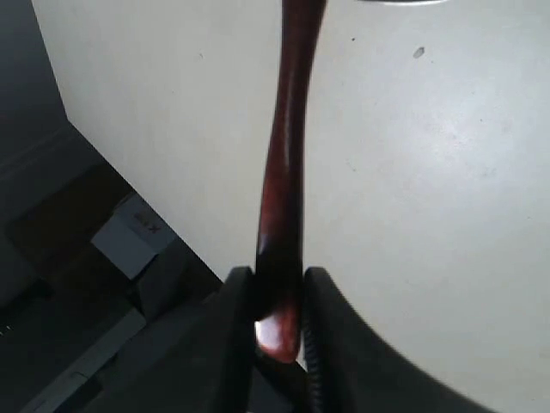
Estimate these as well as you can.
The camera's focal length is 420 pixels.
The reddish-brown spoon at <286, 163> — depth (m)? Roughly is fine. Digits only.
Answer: 0.11
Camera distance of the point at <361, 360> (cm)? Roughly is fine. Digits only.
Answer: 7
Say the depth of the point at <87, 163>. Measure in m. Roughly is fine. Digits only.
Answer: 1.46
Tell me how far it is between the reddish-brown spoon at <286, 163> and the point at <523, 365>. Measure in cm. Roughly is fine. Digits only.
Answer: 24
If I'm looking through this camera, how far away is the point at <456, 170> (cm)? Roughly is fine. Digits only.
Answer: 21
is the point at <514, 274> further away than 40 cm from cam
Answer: Nope.
